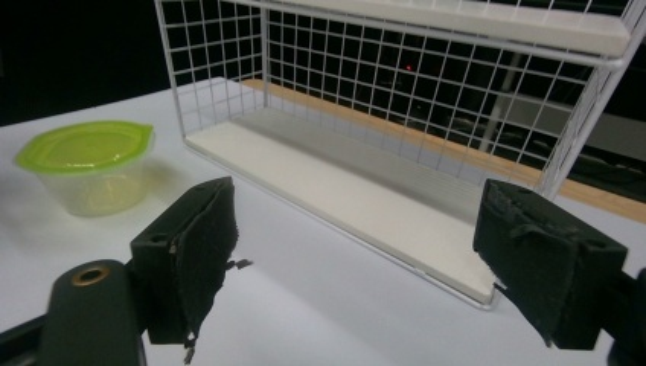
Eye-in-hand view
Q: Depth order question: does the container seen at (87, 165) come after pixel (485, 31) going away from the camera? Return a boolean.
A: true
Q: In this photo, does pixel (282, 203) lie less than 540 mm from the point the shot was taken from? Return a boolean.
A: true
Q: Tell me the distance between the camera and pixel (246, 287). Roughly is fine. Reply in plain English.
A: Estimated at 262 mm.
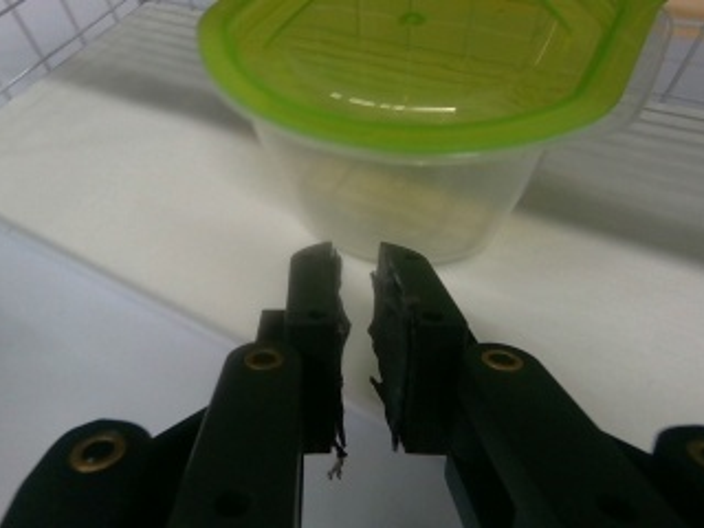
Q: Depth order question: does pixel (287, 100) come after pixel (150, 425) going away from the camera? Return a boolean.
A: false
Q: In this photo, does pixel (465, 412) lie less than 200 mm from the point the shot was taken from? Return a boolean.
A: true
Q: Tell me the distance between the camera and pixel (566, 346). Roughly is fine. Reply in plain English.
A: Estimated at 134 mm.
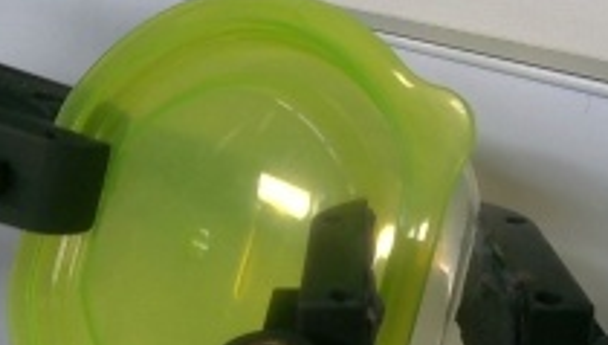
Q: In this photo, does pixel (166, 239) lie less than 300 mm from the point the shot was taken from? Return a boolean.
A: true
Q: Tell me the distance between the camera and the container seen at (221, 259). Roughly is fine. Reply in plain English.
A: Estimated at 120 mm.
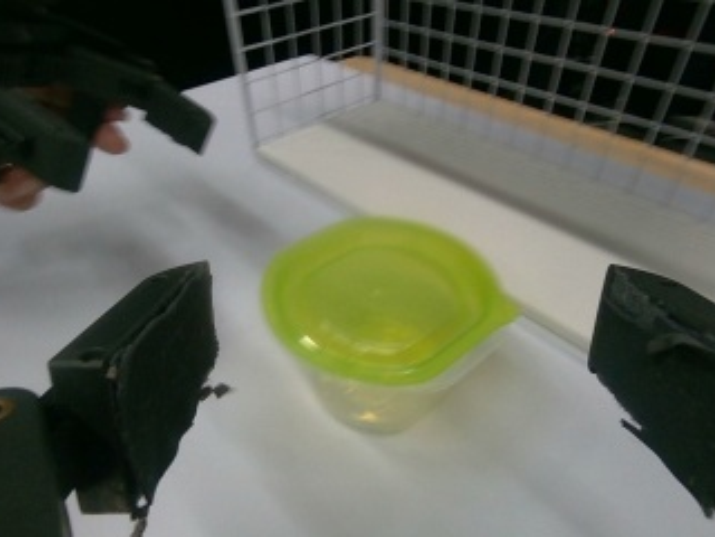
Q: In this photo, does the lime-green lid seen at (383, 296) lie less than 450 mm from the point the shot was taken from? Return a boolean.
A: true
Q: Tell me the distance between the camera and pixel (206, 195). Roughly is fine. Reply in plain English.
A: Estimated at 397 mm.
